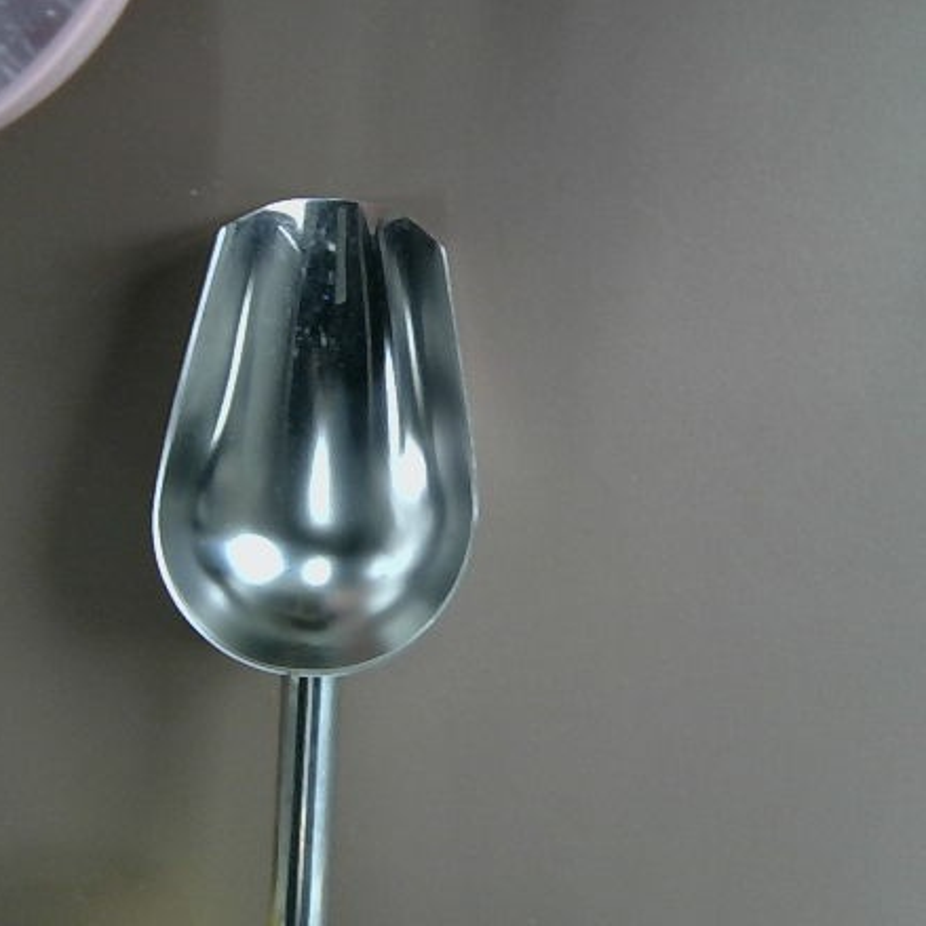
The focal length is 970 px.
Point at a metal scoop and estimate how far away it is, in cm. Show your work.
Position in the image: (313, 519)
Edge pixels: (155, 529), (450, 592)
Span in the image = √((450 - 155)² + (592 - 529)²) = 302 px
True span ≈ 9.4 cm
Depth = focal length · true span / span in the image = 970 · 9.4 / 302 = 30.2 cm
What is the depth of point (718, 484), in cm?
34.2
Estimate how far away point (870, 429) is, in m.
0.34
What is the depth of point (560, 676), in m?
0.35
